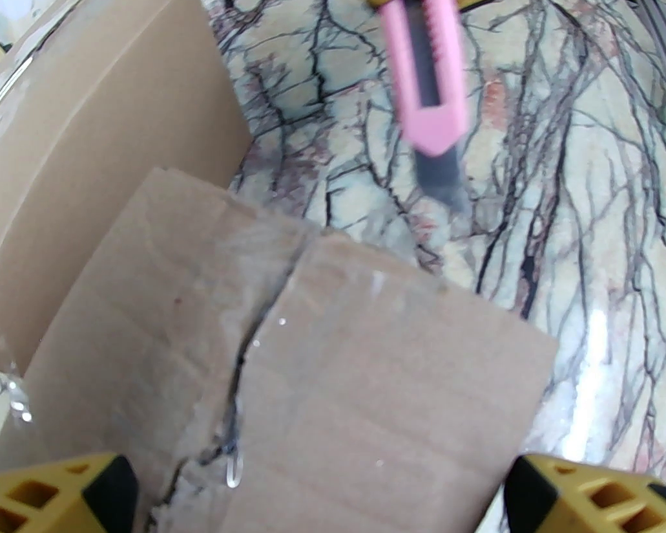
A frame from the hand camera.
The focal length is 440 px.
<question>How far off is pixel (x=221, y=68) from whoever took this picture? Use cm.</question>
<answer>Roughly 25.8 centimeters from the viewpoint.</answer>
<question>depth of pixel (x=103, y=409)
Use cm.</question>
<answer>9.6 centimeters.</answer>
<question>I'm trying to tell which is farther from the camera, pixel (x=155, y=524) or pixel (x=250, y=80).</question>
<answer>The more distant is pixel (x=250, y=80).</answer>
<question>Camera-wise, pixel (x=179, y=442) or pixel (x=487, y=191), which is closer?</question>
<answer>I'd say pixel (x=179, y=442).</answer>
<question>Could you estimate how far pixel (x=645, y=384) is from the camera? Use cm.</question>
<answer>Maybe 22.4 centimeters.</answer>
